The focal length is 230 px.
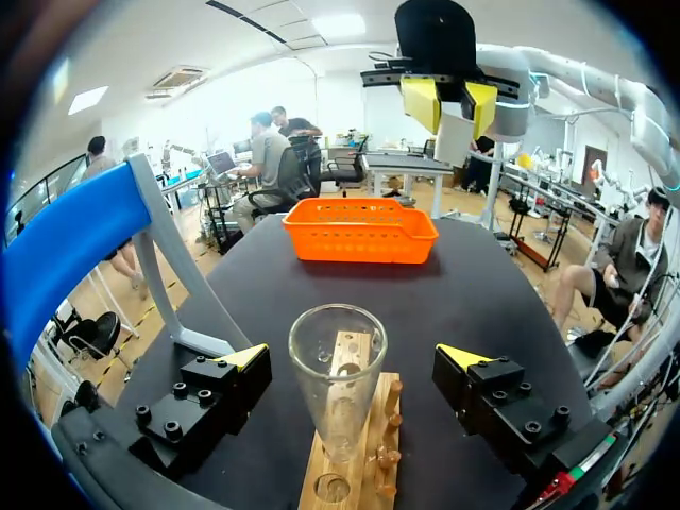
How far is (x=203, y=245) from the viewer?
2.199 meters

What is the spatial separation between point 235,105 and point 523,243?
6.179 metres

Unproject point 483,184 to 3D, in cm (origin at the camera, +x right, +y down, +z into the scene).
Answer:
(261.7, -161.4, 368.2)

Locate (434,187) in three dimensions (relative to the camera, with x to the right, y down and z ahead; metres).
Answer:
(1.571, -1.491, 3.893)

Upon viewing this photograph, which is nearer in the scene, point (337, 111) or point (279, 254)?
point (279, 254)

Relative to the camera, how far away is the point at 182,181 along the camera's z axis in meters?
2.266

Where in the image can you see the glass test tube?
[338,394]

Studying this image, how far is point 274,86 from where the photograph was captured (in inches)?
147.44

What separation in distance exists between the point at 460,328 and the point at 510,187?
16.783 ft

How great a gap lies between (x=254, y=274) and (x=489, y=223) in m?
2.416

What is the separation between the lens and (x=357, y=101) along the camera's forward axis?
3.926m

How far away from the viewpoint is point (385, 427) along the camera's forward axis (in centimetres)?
17.8

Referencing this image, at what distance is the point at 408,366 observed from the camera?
25.6 cm

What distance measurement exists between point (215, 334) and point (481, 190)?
482.8 centimetres

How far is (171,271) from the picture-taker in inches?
70.06

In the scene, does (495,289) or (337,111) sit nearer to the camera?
(495,289)

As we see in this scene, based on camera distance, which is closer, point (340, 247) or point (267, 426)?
point (267, 426)

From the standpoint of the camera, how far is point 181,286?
1589 mm
